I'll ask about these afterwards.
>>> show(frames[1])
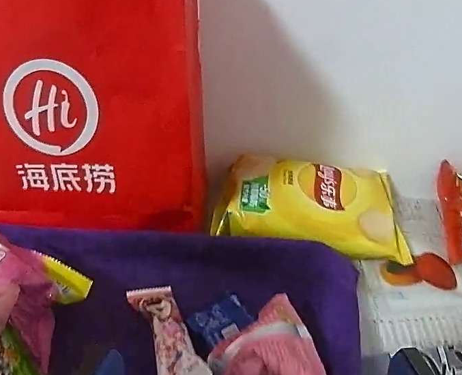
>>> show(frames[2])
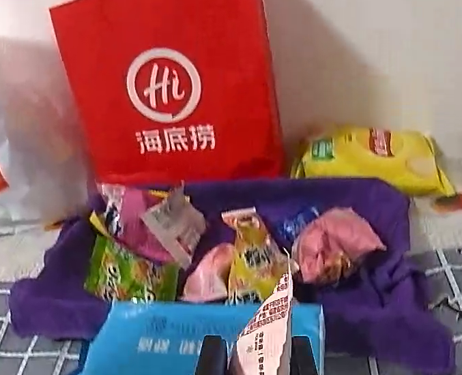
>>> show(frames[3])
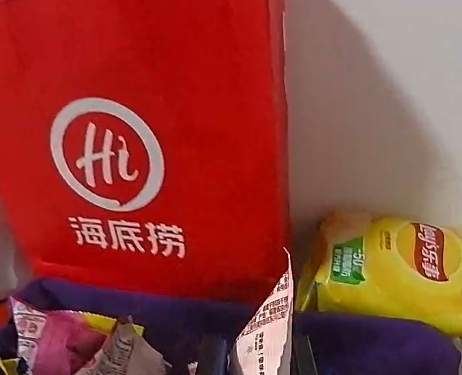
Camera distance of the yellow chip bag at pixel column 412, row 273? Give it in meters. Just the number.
0.306

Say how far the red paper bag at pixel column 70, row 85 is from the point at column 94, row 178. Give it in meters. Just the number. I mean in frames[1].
0.084

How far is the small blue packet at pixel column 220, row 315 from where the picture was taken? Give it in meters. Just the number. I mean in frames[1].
0.305

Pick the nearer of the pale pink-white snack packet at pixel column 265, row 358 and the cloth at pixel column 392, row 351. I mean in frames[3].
pale pink-white snack packet

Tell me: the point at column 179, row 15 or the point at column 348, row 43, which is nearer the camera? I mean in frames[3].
point at column 179, row 15

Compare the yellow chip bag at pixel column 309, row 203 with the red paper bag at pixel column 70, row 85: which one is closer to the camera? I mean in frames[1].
red paper bag

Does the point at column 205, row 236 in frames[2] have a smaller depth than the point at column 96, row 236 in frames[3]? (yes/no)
no

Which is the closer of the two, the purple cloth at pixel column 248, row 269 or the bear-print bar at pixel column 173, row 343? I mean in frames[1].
bear-print bar

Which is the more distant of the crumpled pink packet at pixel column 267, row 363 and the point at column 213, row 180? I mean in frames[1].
point at column 213, row 180

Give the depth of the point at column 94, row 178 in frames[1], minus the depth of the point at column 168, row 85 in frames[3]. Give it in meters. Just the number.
0.112

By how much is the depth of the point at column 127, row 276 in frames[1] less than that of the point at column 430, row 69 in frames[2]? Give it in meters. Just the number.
0.135

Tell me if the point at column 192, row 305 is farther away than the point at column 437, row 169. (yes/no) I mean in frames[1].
no

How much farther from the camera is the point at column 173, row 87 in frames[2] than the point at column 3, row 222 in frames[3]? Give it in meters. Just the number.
0.087

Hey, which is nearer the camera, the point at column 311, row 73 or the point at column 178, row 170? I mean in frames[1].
point at column 178, row 170

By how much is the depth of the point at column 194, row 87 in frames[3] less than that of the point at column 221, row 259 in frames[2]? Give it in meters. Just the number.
0.137

